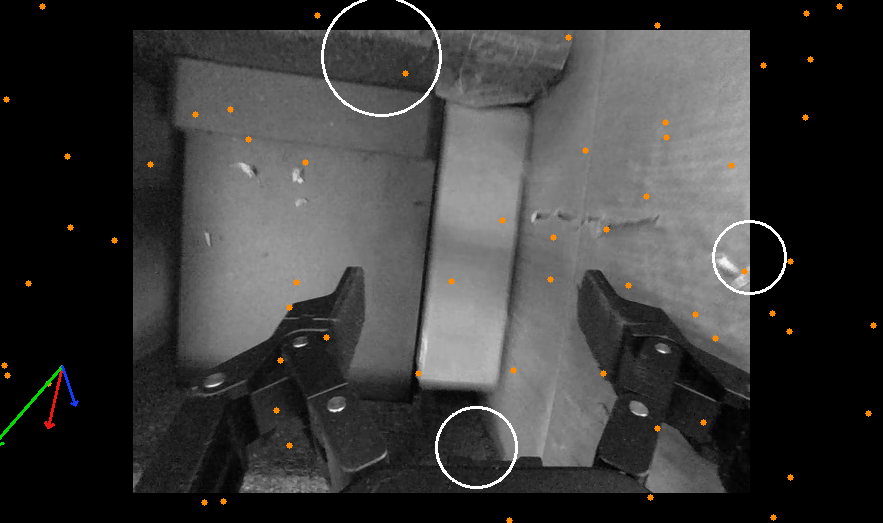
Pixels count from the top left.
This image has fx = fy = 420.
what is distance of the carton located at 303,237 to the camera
31.3cm
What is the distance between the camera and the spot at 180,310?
31.7cm
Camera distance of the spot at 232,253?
31.3cm
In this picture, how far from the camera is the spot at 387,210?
31.4cm
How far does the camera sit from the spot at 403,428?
31.0cm
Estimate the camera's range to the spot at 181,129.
29.1cm
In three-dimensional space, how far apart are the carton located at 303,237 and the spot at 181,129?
10.8cm
